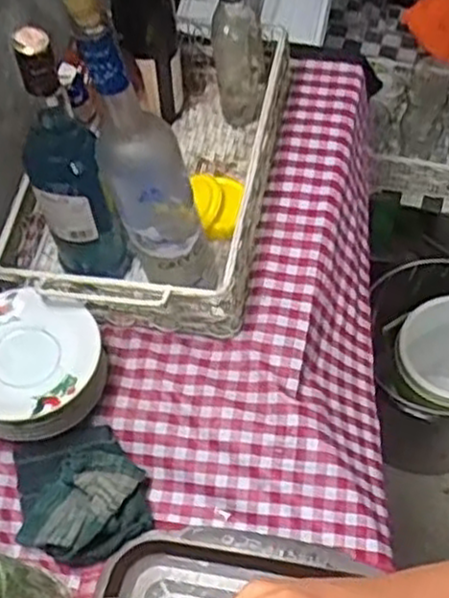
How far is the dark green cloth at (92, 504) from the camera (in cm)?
75.6
